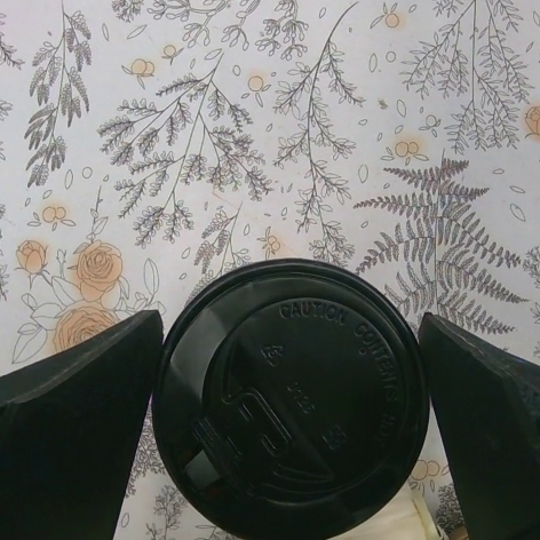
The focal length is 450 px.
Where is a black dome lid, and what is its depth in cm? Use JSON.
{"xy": [290, 403], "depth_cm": 12.7}
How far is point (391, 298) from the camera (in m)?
0.254
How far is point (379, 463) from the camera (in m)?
0.128
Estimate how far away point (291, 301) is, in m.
0.126
